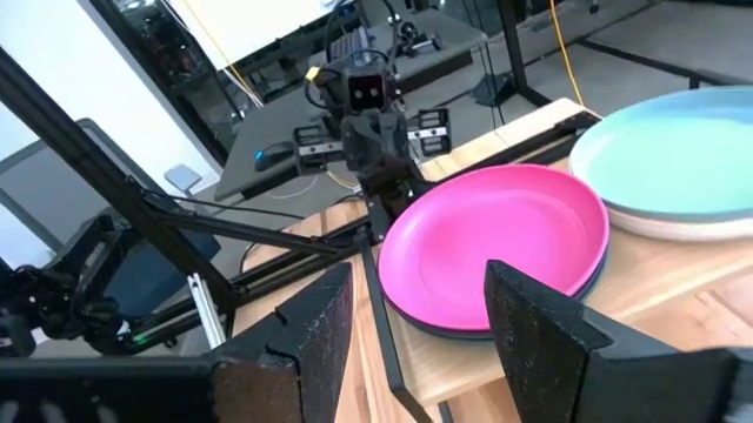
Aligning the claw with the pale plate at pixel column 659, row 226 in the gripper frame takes 20.2 cm right and 5.5 cm down.
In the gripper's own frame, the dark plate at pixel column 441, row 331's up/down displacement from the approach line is 12.9 cm down.
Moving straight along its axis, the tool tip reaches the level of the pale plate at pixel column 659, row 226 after 17.1 cm.
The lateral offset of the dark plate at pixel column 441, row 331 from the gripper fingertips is 3.5 cm right.
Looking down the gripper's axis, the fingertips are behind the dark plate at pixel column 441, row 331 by 14.2 cm.
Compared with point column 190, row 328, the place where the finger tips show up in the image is higher.
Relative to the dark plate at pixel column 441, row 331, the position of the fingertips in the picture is higher.
